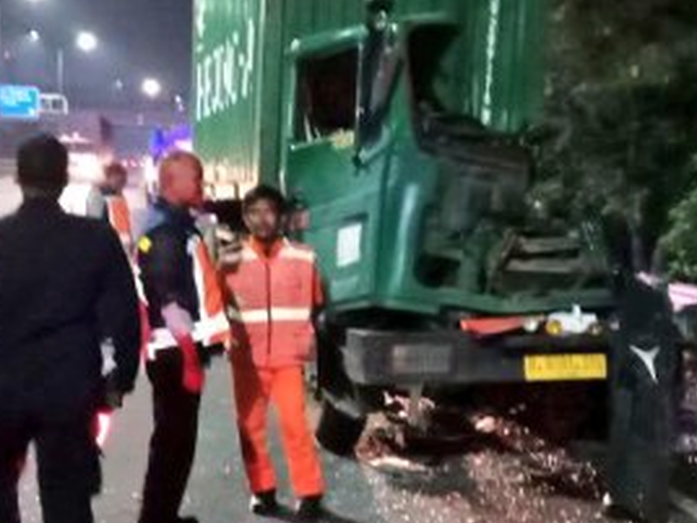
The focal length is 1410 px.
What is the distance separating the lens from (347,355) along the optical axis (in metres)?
7.20

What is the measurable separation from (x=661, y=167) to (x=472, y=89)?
21.5 feet

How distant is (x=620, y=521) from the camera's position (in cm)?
671

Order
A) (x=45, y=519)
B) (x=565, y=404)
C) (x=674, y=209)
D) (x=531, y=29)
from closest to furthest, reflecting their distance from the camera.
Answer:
(x=45, y=519), (x=565, y=404), (x=531, y=29), (x=674, y=209)

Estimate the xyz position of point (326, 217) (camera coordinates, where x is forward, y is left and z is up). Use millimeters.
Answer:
(7904, 120, 245)

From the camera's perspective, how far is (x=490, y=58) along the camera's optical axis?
9.90 metres

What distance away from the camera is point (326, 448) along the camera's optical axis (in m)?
8.11

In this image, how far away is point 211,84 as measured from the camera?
44.7 feet

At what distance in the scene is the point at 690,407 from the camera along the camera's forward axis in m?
9.87

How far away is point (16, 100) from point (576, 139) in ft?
211

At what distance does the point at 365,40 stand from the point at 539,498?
2.65 metres

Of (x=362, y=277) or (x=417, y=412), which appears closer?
(x=362, y=277)

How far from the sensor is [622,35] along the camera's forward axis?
1431 cm

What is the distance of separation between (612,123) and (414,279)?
29.4 ft

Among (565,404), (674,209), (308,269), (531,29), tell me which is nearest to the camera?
(308,269)

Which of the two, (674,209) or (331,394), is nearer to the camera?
(331,394)

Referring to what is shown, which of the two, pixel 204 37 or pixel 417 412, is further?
pixel 204 37

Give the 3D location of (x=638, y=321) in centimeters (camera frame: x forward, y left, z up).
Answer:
(694, -144, -30)

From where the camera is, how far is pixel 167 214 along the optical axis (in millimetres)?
6098

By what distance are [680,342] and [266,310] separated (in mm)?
2062

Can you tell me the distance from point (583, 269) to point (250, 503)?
2145 mm

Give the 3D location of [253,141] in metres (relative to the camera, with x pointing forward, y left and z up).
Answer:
(9.70, 0.64, 0.81)

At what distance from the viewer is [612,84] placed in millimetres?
14578
